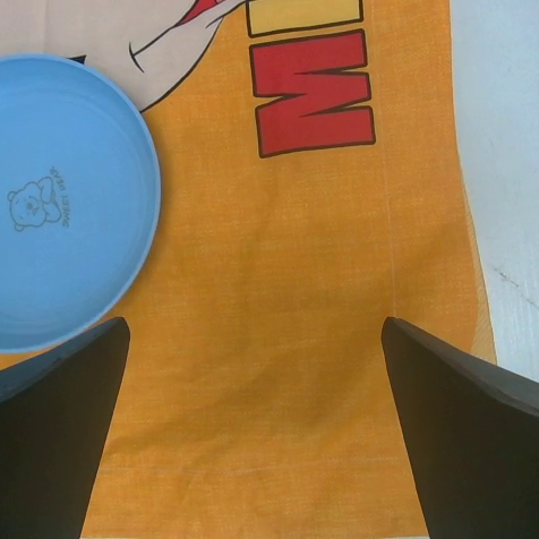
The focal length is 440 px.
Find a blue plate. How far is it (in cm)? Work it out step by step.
Pixel: (25, 173)
Opposite edges: (26, 56), (26, 350)
Size in the image = 350 − 56 = 294 px
Physical size ≈ 19.6 cm
Depth = focal length × physical size ÷ size in the image = 440 × 19.6 ÷ 294 = 29.3 cm
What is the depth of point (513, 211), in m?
0.261
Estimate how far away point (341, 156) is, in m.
0.276
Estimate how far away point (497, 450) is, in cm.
7.8
